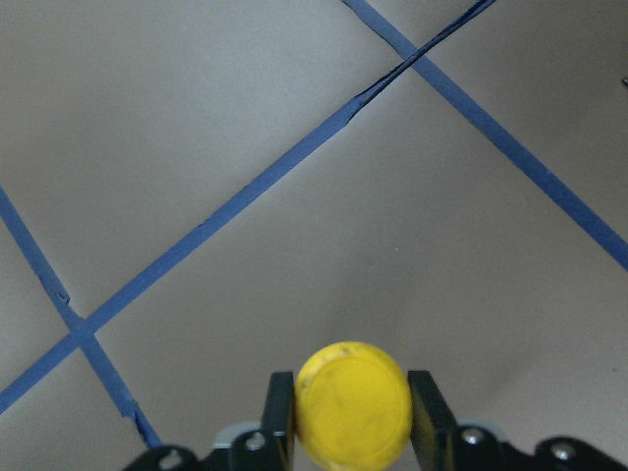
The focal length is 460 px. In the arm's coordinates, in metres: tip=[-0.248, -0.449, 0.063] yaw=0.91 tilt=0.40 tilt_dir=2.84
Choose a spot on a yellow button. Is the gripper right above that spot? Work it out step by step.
Yellow button: at (351, 392)
Spot straight below the gripper: (349, 399)
Offset right in the picture ≈ 0.003 m
Offset up in the picture ≈ 0.003 m
Picture right, in the arm's axes = (cos(yaw), sin(yaw)) = (cos(0.91), sin(0.91)) = (0.614, 0.790)
Picture up, in the arm's axes = (-sin(yaw), cos(yaw)) = (-0.790, 0.614)
Move = offset right × picture right + offset up × picture up = 0.003 × (0.614, 0.790) + 0.003 × (-0.790, 0.614) = (-0.001, 0.004) m
Target = tip + move = (-0.248, -0.449) + (-0.001, 0.004) = (-0.249, -0.445) m
Length of the move = √((-0.001)² + 0.004²) = 0.004 m
Lined up (within 0.02 m)? 0.004 < 0.02, so yes
